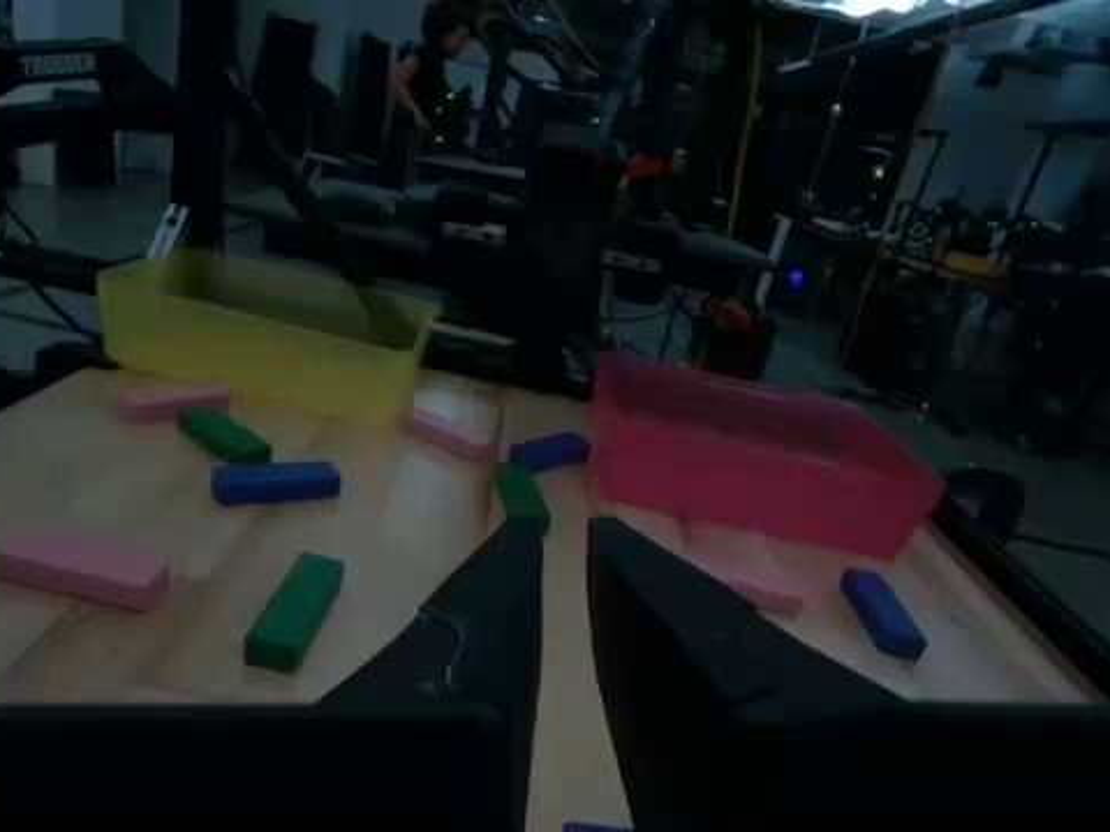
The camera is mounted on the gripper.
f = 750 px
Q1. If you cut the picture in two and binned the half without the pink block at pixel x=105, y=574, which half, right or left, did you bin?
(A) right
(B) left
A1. (A) right

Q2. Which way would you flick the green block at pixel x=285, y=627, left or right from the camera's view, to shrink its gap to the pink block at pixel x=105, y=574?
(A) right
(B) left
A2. (B) left

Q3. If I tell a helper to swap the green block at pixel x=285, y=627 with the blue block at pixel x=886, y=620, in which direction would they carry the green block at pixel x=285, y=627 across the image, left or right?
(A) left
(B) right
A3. (B) right

